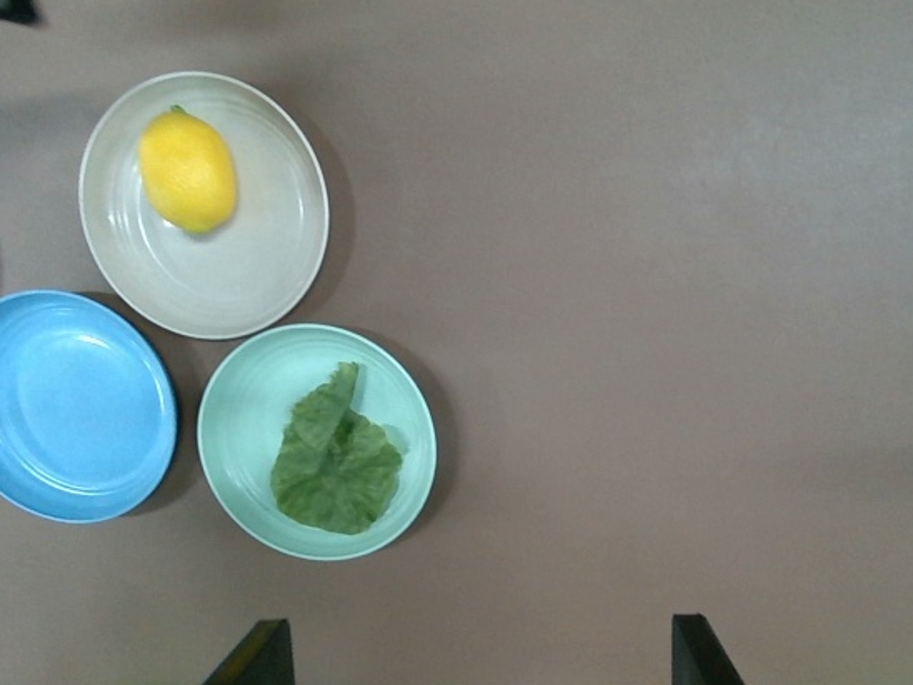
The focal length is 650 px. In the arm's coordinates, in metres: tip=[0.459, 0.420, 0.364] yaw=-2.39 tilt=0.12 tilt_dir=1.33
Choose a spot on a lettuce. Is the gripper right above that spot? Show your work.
Lettuce: pixel (335, 470)
Where the gripper would land: (555, 383)
Error right in the picture ≈ -0.180 m
Error up in the picture ≈ -0.071 m
Picture right, in the arm's axes = (cos(yaw), sin(yaw)) = (cos(-2.39), sin(-2.39)) = (-0.731, -0.683)
Picture up, in the arm's axes = (-sin(yaw), cos(yaw)) = (0.683, -0.731)
Move = error right * picture right + error up * picture up = -0.180 * (-0.731, -0.683) + (-0.071) * (0.683, -0.731) = (0.083, 0.175) m
Goal = tip + move = (0.459, 0.420) + (0.083, 0.175) = (0.542, 0.595) m
Distance to move = sqrt(0.083^2 + 0.175^2) = 0.194 m
Lined up (within 0.02 m)? 0.194 >= 0.02, so no
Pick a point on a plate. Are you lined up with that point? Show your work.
Plate: pixel (220, 284)
Where the gripper would land: (555, 383)
Error right in the picture ≈ -0.269 m
Error up in the picture ≈ 0.081 m
Picture right, in the arm's axes = (cos(yaw), sin(yaw)) = (cos(-2.39), sin(-2.39)) = (-0.731, -0.683)
Picture up, in the arm's axes = (-sin(yaw), cos(yaw)) = (0.683, -0.731)
Move = error right * picture right + error up * picture up = -0.269 * (-0.731, -0.683) + 0.081 * (0.683, -0.731) = (0.252, 0.125) m
Goal = tip + move = (0.459, 0.420) + (0.252, 0.125) = (0.711, 0.545) m
Distance to move = sqrt(0.252^2 + 0.125^2) = 0.281 m
Lined up (within 0.02 m)? 0.281 >= 0.02, so no
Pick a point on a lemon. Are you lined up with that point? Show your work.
Lemon: pixel (184, 155)
Where the gripper would land: (555, 383)
Error right in the picture ≈ -0.255 m
Error up in the picture ≈ 0.171 m
Picture right, in the arm's axes = (cos(yaw), sin(yaw)) = (cos(-2.39), sin(-2.39)) = (-0.731, -0.683)
Picture up, in the arm's axes = (-sin(yaw), cos(yaw)) = (0.683, -0.731)
Move = error right * picture right + error up * picture up = -0.255 * (-0.731, -0.683) + 0.171 * (0.683, -0.731) = (0.303, 0.049) m
Goal = tip + move = (0.459, 0.420) + (0.303, 0.049) = (0.762, 0.469) m
Distance to move = sqrt(0.303^2 + 0.049^2) = 0.307 m
Lined up (within 0.02 m)? 0.307 >= 0.02, so no
